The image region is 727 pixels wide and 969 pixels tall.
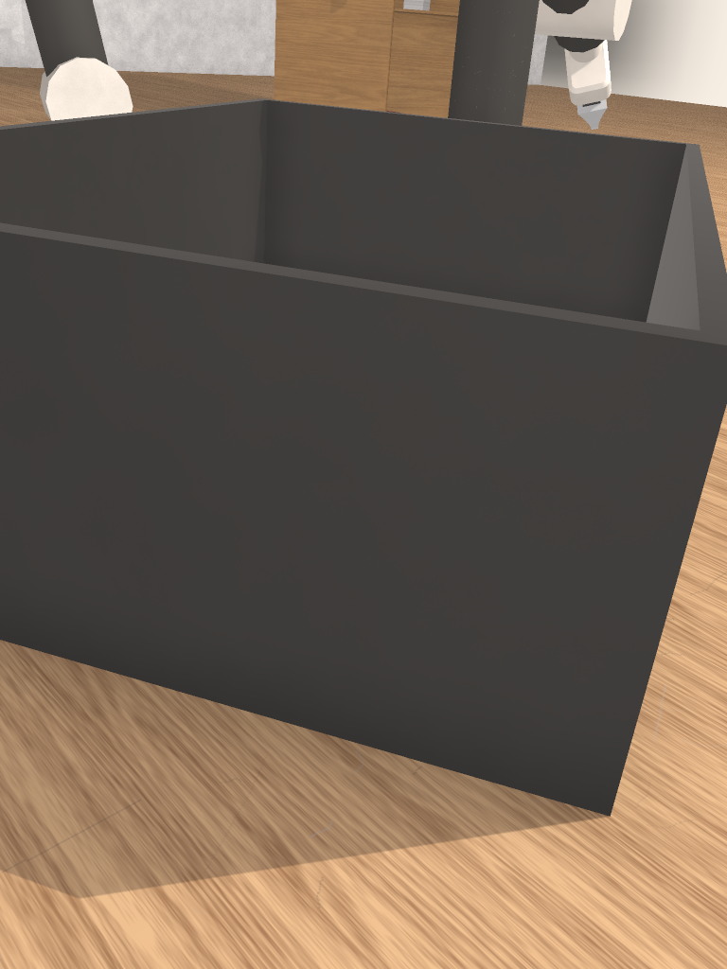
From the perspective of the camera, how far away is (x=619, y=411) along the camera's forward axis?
0.244 m

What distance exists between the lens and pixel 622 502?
25.5 cm

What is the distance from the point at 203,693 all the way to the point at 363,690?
0.224 ft

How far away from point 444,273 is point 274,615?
595mm

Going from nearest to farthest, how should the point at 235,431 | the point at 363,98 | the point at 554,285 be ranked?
the point at 235,431 < the point at 554,285 < the point at 363,98

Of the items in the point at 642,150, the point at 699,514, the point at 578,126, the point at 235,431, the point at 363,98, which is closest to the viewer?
the point at 235,431

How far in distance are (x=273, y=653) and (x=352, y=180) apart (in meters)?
0.619

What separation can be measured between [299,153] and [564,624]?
67.6 cm

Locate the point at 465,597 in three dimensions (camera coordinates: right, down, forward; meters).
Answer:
(0.033, 0.037, 0.285)

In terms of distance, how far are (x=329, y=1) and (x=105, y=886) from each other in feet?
6.606

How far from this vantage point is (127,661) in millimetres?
347

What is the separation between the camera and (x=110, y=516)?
31.8 cm

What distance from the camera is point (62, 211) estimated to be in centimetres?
56.9

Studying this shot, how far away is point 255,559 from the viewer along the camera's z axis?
30.6 cm

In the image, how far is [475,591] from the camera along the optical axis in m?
0.283

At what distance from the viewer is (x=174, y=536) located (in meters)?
0.312

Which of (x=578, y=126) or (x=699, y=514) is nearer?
(x=699, y=514)

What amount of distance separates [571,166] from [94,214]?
41.2 centimetres

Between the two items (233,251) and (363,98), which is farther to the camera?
(363,98)

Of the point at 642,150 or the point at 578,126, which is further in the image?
the point at 578,126

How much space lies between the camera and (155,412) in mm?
292

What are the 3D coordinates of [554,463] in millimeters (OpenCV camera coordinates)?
(56, -6, 256)

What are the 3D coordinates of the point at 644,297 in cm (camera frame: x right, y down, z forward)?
(25.4, -16.9, 79.5)
